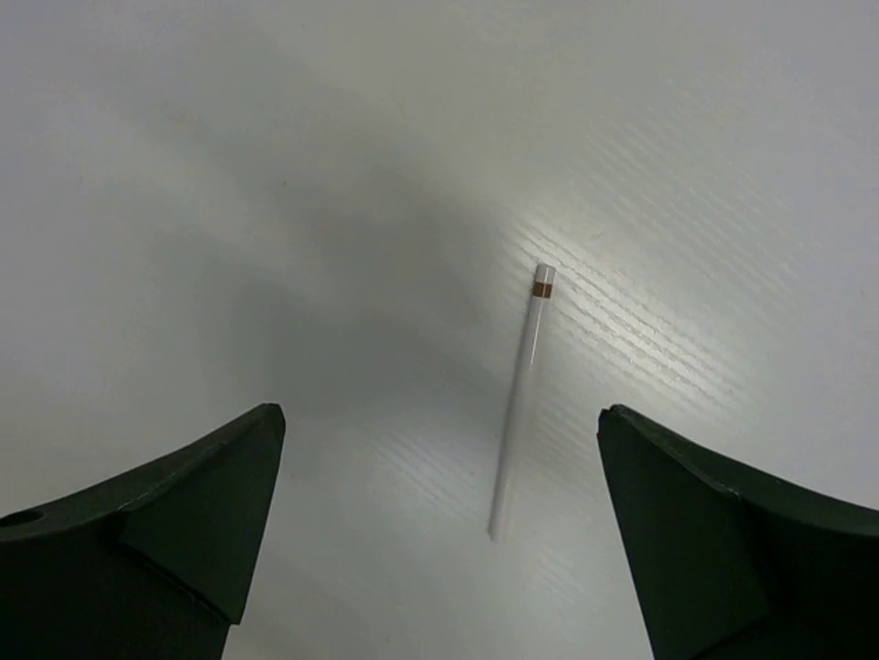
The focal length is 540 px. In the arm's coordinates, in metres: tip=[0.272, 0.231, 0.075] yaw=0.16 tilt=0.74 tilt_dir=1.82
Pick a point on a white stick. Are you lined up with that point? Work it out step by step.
White stick: at (544, 275)
Spot straight below the gripper: (457, 360)
Error right in the image: about 0.037 m
Error up in the image: about 0.038 m
Image right, in the arm's axes = (cos(yaw), sin(yaw)) = (cos(0.16), sin(0.16)) = (0.987, 0.159)
Image up, in the arm's axes = (-sin(yaw), cos(yaw)) = (-0.159, 0.987)
Move = error right * image right + error up * image up = 0.037 * (0.987, 0.159) + 0.038 * (-0.159, 0.987) = (0.030, 0.043) m
New position = tip + move = (0.272, 0.231) + (0.030, 0.043) = (0.302, 0.274) m
Length of the move = sqrt(0.030^2 + 0.043^2) = 0.052 m
Lined up (within 0.02 m)? 0.052 >= 0.02, so no
